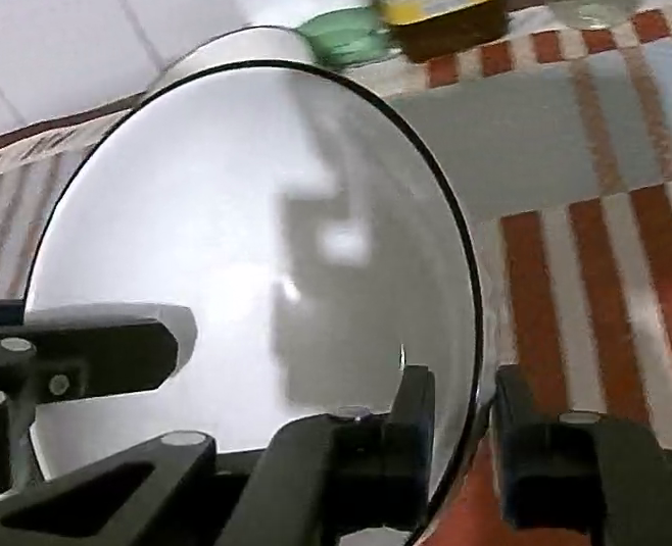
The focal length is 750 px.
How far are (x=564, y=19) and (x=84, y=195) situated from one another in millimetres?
361

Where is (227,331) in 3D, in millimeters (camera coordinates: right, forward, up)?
(-28, 193, -15)

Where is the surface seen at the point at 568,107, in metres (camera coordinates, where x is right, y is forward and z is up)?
(0.128, 0.401, 0.092)

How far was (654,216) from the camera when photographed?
0.34 meters

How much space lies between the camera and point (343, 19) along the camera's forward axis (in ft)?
1.51

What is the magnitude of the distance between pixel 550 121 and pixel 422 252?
0.27 m

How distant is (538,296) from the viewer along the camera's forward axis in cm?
33.9

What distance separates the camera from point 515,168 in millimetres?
388

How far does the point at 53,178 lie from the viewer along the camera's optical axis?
551mm

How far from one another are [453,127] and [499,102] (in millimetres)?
31

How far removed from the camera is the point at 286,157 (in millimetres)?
175

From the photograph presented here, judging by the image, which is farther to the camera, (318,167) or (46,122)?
(46,122)

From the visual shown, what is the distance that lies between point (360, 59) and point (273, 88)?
1.096 ft

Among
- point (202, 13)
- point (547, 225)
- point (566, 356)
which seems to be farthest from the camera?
point (202, 13)

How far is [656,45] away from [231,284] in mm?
332

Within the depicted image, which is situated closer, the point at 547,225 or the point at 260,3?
the point at 547,225

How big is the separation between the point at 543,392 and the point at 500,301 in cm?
5.3

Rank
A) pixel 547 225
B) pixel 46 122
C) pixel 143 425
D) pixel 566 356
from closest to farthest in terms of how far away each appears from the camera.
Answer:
pixel 143 425
pixel 566 356
pixel 547 225
pixel 46 122

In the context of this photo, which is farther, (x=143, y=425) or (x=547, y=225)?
(x=547, y=225)

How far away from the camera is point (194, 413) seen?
19.2 cm

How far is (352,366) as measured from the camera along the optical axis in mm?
180

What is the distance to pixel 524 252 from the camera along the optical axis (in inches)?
14.04

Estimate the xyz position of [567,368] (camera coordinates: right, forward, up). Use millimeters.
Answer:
(98, 312, -42)
